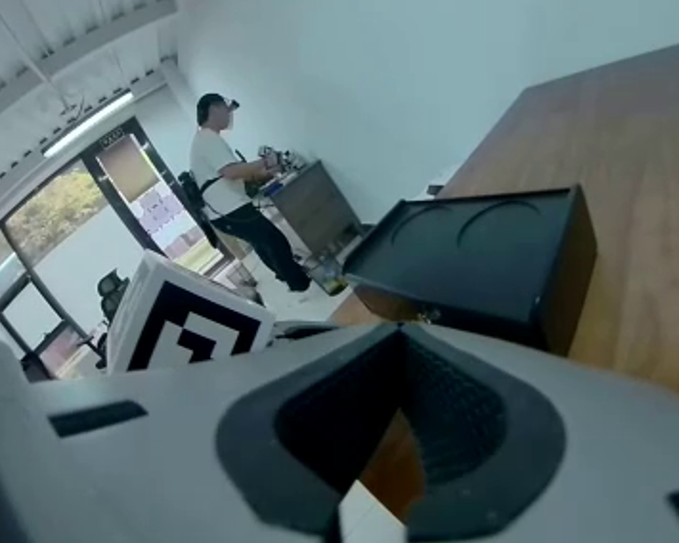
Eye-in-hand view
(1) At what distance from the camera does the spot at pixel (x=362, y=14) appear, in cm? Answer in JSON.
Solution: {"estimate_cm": 84.8}
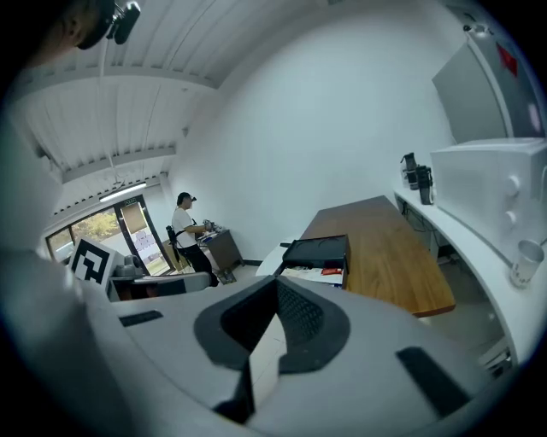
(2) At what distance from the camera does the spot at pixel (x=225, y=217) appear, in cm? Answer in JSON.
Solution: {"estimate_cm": 203.8}
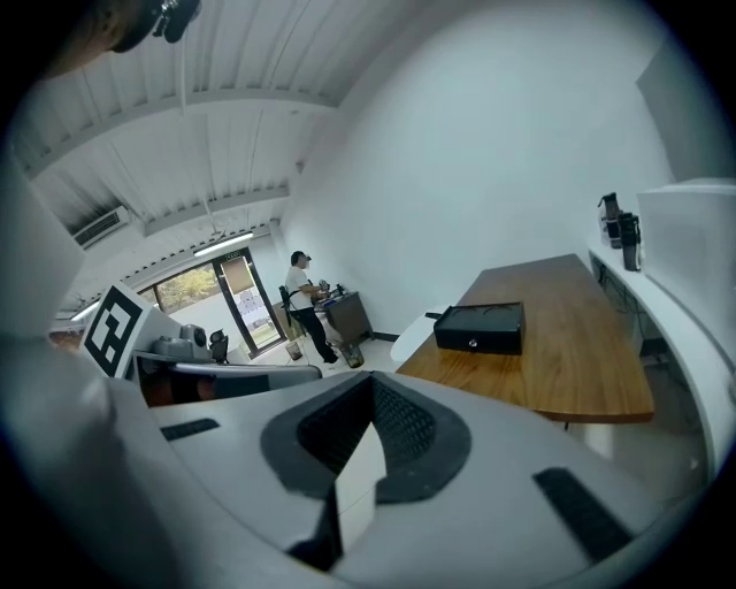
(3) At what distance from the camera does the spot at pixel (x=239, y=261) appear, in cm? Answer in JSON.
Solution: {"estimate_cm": 352.2}
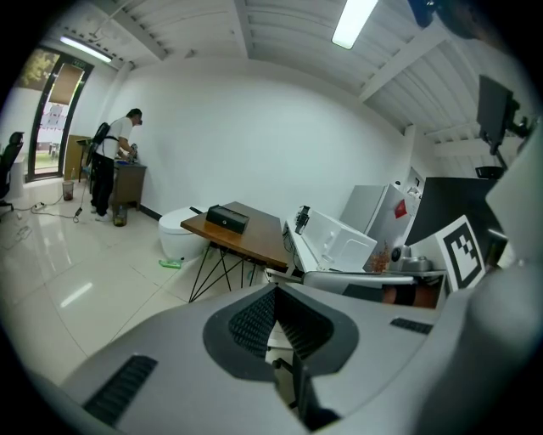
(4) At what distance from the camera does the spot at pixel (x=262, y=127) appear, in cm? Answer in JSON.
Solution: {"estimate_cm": 131.0}
